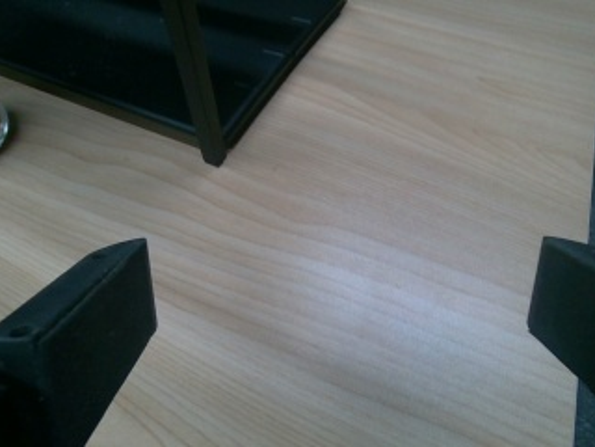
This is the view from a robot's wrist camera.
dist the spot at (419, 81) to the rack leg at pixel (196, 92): 166mm.
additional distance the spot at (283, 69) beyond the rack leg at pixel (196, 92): 78mm.
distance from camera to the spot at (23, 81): 274mm.
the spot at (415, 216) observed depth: 220mm.
